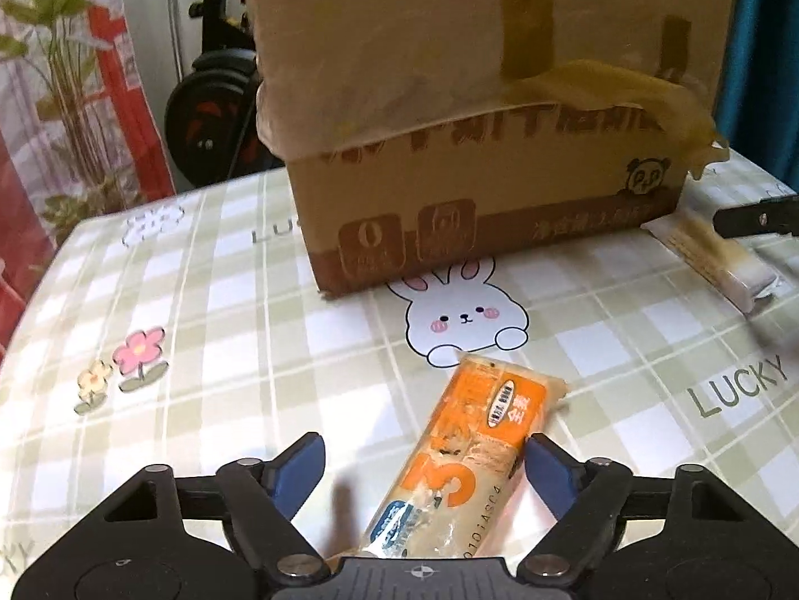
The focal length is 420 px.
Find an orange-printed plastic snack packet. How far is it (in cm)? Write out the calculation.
Pixel: (469, 462)
Edges: (418, 443), (509, 494)
Size in pixels = √((509 − 418)² + (494 − 443)²) = 104 px
Actual size ≈ 4.0 cm
Depth = focal length × actual size ÷ size in pixels = 420 × 4.0 ÷ 104 = 16.2 cm
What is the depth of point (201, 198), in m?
0.371
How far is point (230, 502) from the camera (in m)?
0.078
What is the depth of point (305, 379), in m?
0.218
